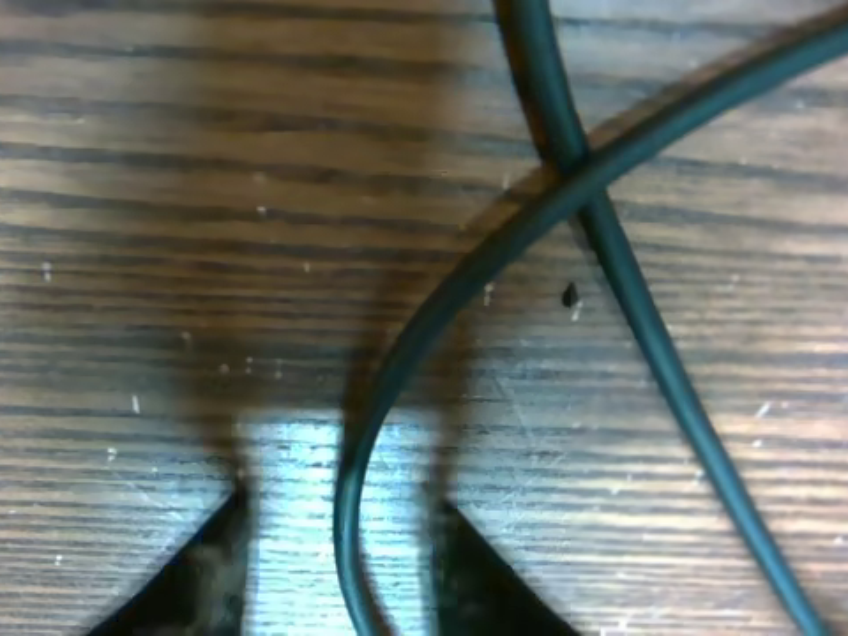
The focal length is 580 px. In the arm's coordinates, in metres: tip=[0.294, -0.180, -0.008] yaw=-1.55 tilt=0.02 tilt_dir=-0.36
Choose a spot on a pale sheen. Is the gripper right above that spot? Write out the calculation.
Pale sheen: pixel (292, 486)
Going straight down, the gripper lands at: (340, 520)
Error right in the picture ~ -0.008 m
Error up in the picture ~ 0.007 m
Picture right, in the arm's axes = (cos(yaw), sin(yaw)) = (cos(-1.55), sin(-1.55)) = (0.021, -1.000)
Picture up, in the arm's axes = (-sin(yaw), cos(yaw)) = (1.000, 0.021)
Move = error right * picture right + error up * picture up = -0.008 * (0.021, -1.000) + 0.007 * (1.000, 0.021) = (0.007, 0.008) m
Goal = tip + move = (0.294, -0.180) + (0.007, 0.008) = (0.301, -0.172) m
Distance to move = sqrt(0.007**2 + 0.008**2) = 0.011 m
Lined up (within 0.02 m)? 0.011 < 0.02, so yes
